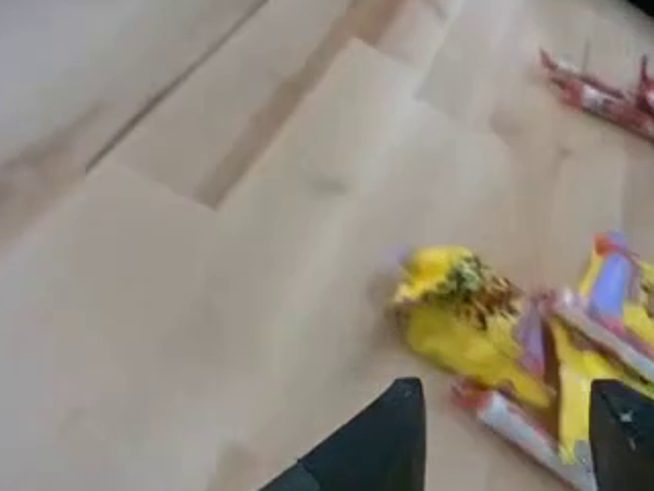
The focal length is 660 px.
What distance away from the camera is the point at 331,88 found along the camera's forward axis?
1.080 ft

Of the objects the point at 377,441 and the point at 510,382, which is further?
the point at 510,382

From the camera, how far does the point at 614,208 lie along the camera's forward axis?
35.3 cm

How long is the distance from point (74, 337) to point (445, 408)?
0.408ft

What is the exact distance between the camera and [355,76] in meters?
0.34

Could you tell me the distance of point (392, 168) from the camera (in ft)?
1.01

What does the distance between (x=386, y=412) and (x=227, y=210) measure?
18.3cm

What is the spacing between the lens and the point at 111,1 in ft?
1.03

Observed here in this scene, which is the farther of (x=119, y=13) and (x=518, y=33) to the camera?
(x=518, y=33)

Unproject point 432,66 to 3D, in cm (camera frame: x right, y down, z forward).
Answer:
(6.0, -10.1, 37.4)

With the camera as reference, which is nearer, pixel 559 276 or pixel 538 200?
pixel 559 276

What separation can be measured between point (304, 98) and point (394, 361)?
138 mm

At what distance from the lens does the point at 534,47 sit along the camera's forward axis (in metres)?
0.43

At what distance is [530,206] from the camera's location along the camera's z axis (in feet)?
1.07

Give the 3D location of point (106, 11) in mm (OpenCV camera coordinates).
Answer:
(-91, -99, 308)

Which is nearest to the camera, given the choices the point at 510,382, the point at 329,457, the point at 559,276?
the point at 329,457

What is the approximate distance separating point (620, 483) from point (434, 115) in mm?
283

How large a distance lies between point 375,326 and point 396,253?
0.131 feet

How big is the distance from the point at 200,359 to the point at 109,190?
0.237ft

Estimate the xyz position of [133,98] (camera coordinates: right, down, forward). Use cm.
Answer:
(-7.4, -5.7, 28.2)

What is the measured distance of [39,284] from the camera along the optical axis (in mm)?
221

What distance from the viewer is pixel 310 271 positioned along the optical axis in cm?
25.7

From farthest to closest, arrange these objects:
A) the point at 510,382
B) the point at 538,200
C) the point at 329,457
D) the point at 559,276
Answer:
the point at 538,200, the point at 559,276, the point at 510,382, the point at 329,457
